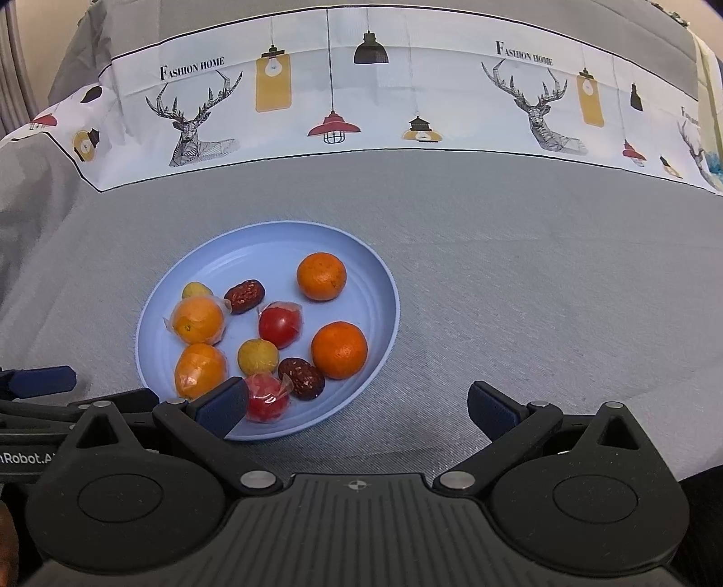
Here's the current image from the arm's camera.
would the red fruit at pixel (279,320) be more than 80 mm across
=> Nope
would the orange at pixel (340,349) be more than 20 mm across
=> Yep
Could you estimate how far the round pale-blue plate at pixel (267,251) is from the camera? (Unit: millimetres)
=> 299
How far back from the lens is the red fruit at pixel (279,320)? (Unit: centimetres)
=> 22.6
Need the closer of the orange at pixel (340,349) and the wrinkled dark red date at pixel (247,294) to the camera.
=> orange
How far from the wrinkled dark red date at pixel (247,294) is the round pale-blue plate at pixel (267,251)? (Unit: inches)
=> 2.3
